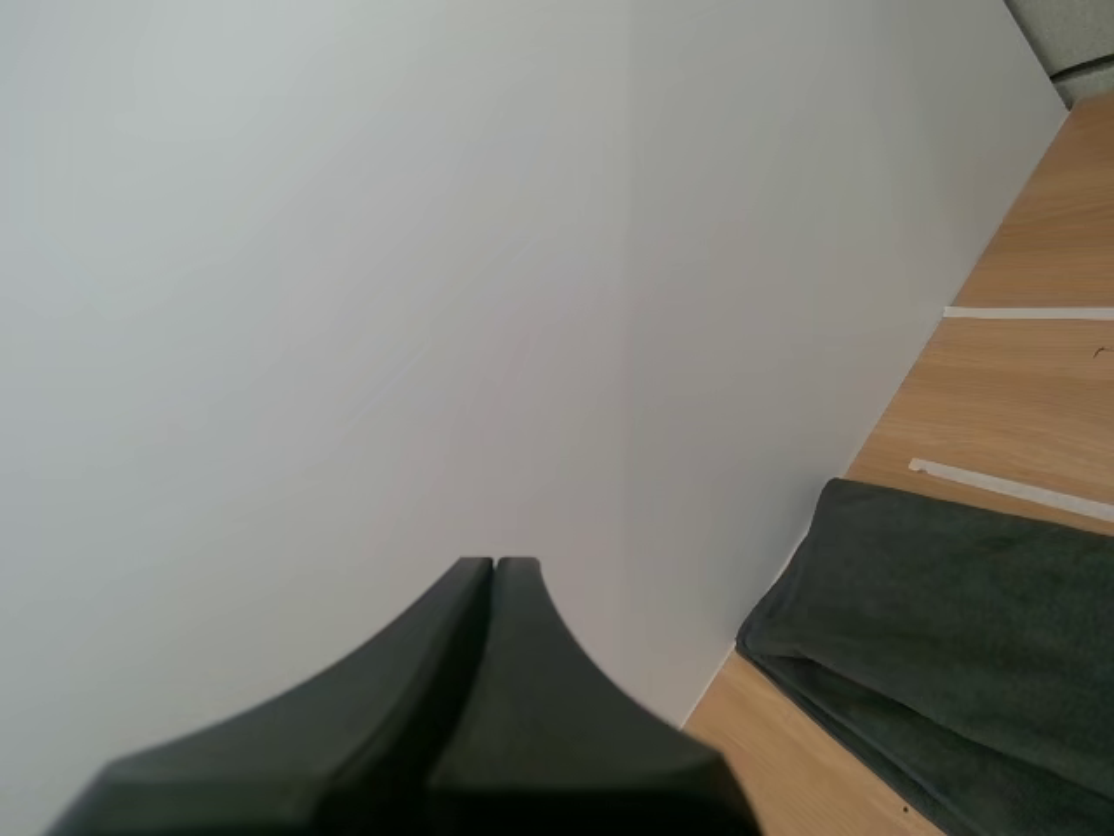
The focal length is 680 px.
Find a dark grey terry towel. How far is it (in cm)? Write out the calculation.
Position in the image: (937, 631)
Endpoints: (911, 802), (974, 509)
Size in pixels = sqrt((974 - 911)^2 + (802 - 509)^2) = 300 px
Actual size ≈ 20.7 cm
Distance = focal length * actual size / size in pixels = 680 * 20.7 / 300 = 46.9 cm
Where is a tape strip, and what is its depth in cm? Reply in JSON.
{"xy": [999, 486], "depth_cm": 51.2}
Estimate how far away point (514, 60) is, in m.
0.454
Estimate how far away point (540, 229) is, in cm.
47.9
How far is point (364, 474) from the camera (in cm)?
45.6
